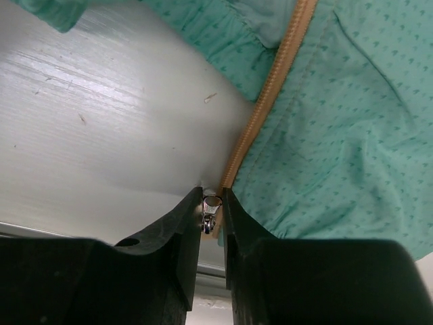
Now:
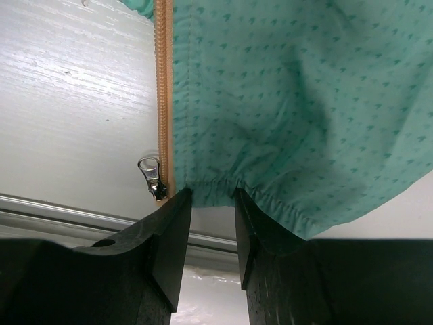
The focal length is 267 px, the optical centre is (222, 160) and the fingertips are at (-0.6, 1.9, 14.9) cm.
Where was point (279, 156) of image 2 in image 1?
[323, 213]
